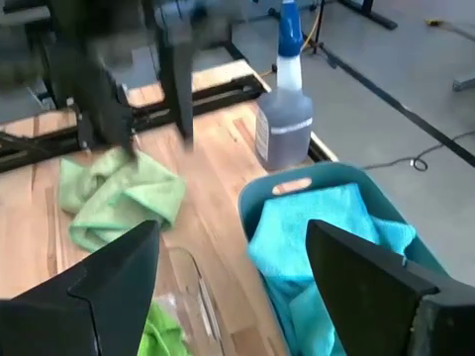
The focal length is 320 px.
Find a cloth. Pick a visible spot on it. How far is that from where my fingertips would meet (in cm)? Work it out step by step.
Where the fingertips would meet: at (238, 232), depth: about 10.9 cm
Cloth: at (118, 193), depth: about 54.6 cm
Ahead = object depth - fingertip depth = 54.6 - 10.9 = 43.7 cm
Right of the fingertips: about -16.2 cm
Down from the fingertips: about 0.8 cm
Distance = sqrt(ahead^2 + right^2 + down^2) = sqrt(43.7^2 + (-16.2)^2 + 0.8^2) = 46.6 cm
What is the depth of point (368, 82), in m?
2.278
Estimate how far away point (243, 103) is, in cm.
78.5
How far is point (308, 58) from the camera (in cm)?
257.4
